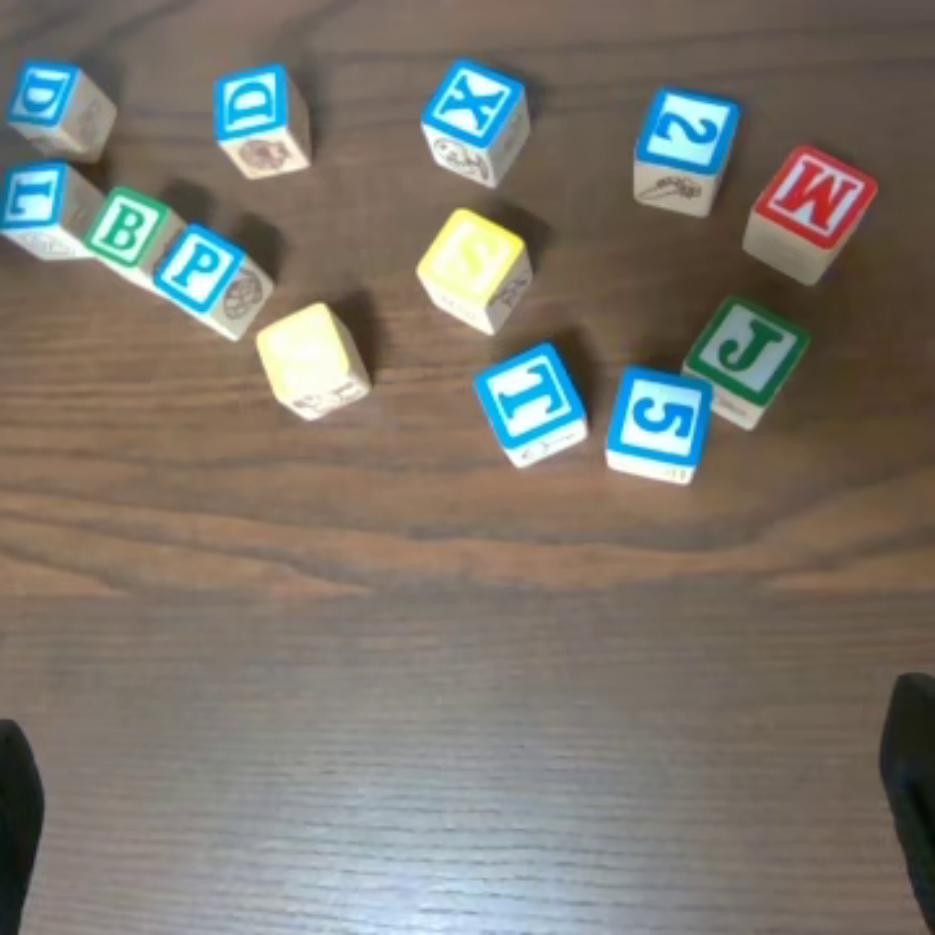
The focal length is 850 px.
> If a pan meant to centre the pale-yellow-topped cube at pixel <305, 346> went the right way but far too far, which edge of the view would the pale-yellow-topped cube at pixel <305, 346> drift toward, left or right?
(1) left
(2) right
(2)
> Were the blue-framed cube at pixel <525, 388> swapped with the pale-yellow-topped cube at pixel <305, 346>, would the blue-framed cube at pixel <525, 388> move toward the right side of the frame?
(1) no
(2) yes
(1)
